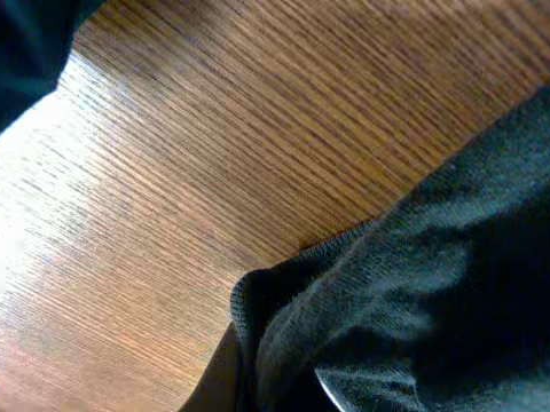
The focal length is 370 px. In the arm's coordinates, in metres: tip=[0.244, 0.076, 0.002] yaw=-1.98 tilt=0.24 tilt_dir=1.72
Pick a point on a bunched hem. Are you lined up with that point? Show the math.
Bunched hem: pixel (354, 299)
Spot straight below the gripper: (268, 307)
Offset right in the picture: about 0.022 m
Offset up in the picture: about 0.013 m
Picture right, in the arm's axes = (cos(yaw), sin(yaw)) = (cos(-1.98), sin(-1.98)) = (-0.398, -0.917)
Picture up, in the arm's axes = (-sin(yaw), cos(yaw)) = (0.917, -0.398)
Move = offset right * picture right + offset up * picture up = 0.022 * (-0.398, -0.917) + 0.013 * (0.917, -0.398) = (0.003, -0.025) m
Target = tip + move = (0.244, 0.076) + (0.003, -0.025) = (0.247, 0.051) m
Length of the move = sqrt(0.003^2 + (-0.025)^2) = 0.025 m
Lined up (within 0.02 m)? 0.025 >= 0.02, so no
